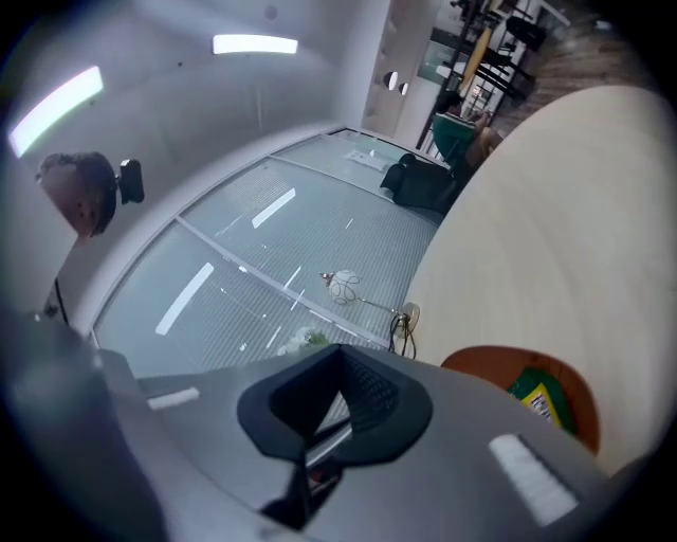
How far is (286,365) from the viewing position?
71 mm

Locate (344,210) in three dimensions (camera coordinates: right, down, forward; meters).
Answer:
(0.024, -0.415, 1.148)

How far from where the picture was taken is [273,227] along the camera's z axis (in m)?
0.956

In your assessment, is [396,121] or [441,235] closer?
[441,235]

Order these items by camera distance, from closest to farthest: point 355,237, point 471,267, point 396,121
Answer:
point 471,267 < point 355,237 < point 396,121

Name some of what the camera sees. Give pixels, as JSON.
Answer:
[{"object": "container", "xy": [495, 366]}, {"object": "green packet", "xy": [544, 397]}]

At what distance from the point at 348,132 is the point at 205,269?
123.76 inches

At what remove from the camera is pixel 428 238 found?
1.167 meters

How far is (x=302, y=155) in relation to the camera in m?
1.548

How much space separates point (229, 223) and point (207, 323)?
2.097 ft

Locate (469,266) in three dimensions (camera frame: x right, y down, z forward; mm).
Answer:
(371, 1, 392)

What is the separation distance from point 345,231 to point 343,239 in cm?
7.5

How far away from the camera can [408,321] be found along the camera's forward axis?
1.828ft

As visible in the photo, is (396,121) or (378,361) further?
(396,121)

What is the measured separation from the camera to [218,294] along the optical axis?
692 mm

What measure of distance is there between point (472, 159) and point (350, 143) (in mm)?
1663

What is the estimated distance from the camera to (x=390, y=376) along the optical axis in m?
0.066

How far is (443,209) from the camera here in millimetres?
1059
